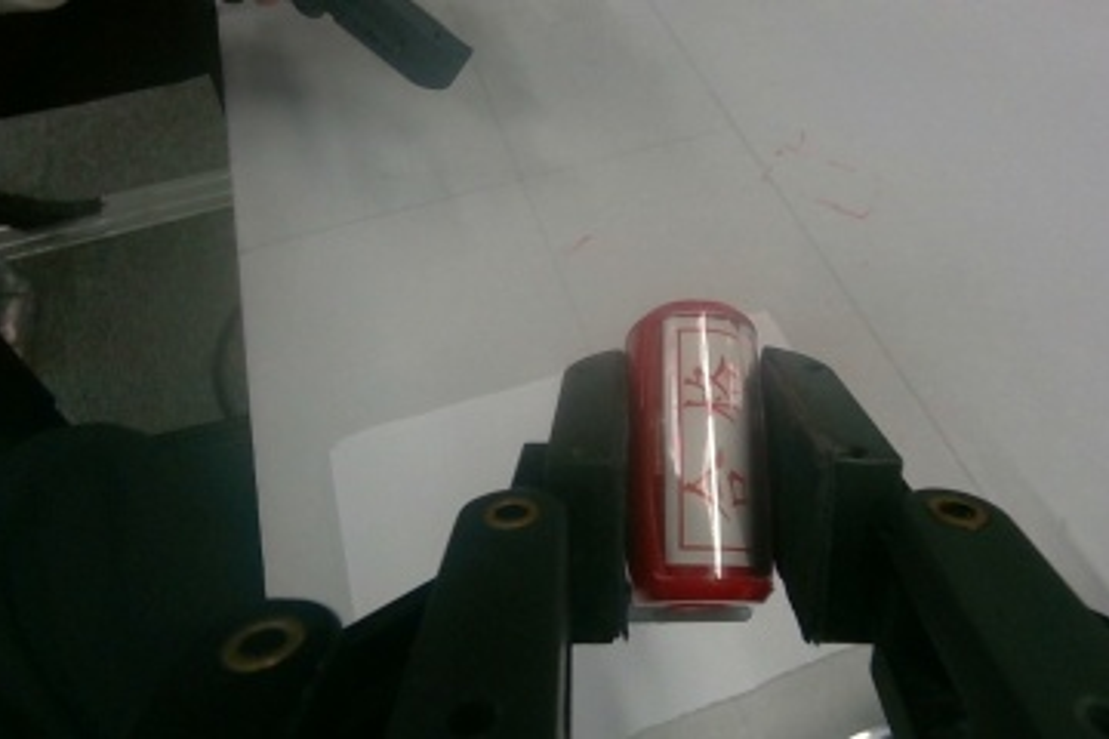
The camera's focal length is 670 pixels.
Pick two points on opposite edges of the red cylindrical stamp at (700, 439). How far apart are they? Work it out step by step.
Actual span ≈ 4.4 cm
Opposite edges: (700, 303), (700, 601)
Apparent span = 601 - 303 = 298 px
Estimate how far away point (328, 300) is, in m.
0.23
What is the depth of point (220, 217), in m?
1.07
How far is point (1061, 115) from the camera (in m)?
0.29
